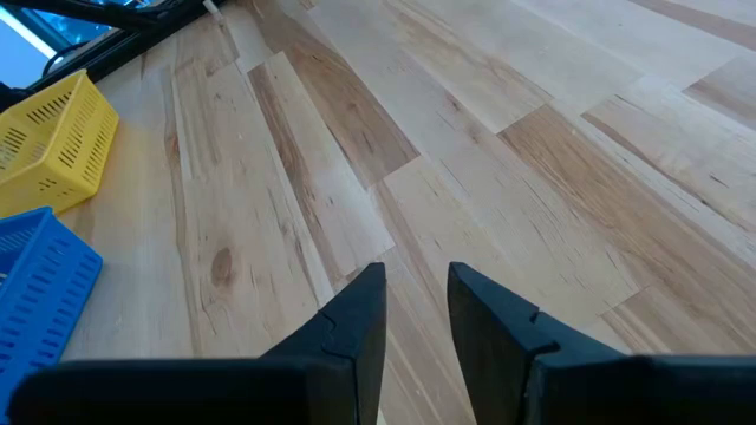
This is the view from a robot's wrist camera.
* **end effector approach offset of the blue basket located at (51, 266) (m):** 0.138
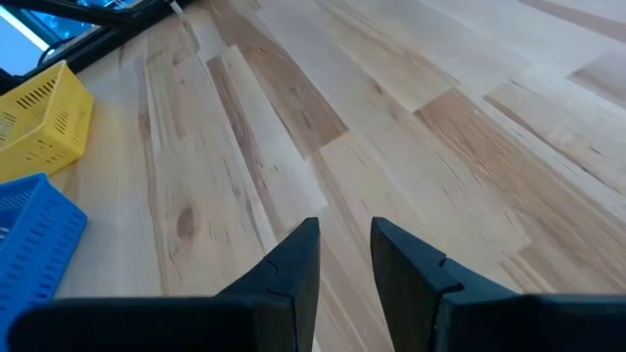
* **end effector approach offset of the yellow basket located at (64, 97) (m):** 0.289
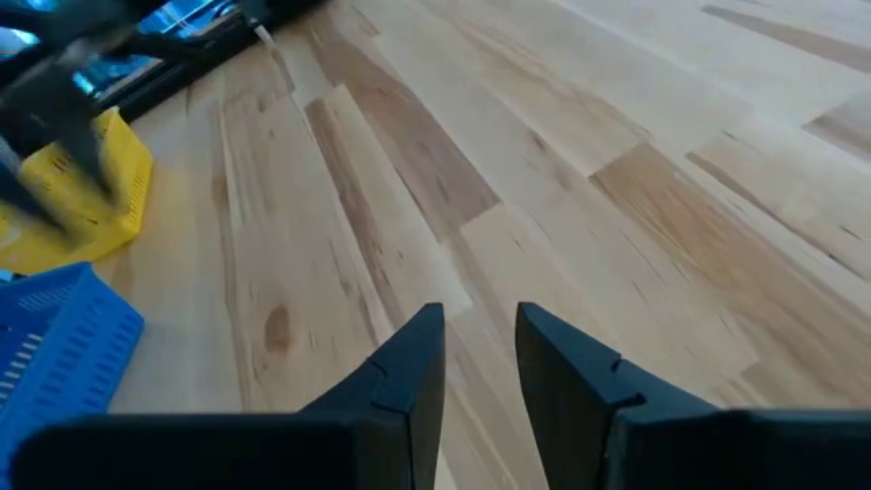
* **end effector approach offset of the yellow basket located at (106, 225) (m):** 0.251
